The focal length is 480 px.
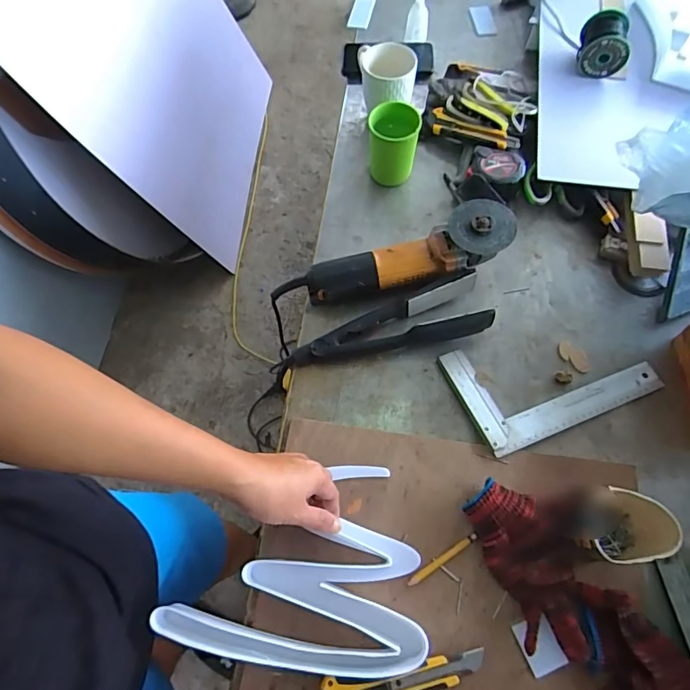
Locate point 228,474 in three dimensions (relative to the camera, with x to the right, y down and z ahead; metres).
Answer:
(-0.106, 0.118, 0.437)

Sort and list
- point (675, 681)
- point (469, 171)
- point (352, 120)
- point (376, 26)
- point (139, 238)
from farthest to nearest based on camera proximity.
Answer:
point (139, 238), point (376, 26), point (352, 120), point (469, 171), point (675, 681)

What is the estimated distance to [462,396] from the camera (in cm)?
61.5

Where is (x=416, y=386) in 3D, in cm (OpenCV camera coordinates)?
(9.6, 5.6, 64.2)

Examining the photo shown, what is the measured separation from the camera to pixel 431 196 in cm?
76.8

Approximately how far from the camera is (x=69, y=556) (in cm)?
42.6

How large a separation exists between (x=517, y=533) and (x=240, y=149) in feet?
5.537

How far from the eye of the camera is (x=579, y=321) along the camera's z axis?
67.9 centimetres

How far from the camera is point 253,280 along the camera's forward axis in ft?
5.086

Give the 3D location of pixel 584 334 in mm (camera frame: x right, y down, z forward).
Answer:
(332, -15, 671)

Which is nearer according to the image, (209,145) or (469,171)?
(469,171)

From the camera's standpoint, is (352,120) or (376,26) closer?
(352,120)

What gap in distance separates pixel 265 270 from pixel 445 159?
2.945 feet

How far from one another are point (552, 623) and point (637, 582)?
14.9 cm

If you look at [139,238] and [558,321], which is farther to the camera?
[139,238]

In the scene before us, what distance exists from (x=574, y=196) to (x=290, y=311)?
3.124ft

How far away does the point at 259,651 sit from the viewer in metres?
0.484

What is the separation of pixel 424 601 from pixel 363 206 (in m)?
0.558

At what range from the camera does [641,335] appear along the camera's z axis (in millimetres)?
673

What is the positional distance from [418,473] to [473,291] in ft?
0.911

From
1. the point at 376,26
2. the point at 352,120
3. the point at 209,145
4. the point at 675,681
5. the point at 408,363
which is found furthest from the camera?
the point at 209,145

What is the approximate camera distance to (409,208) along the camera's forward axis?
75.9 centimetres

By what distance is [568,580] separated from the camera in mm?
511
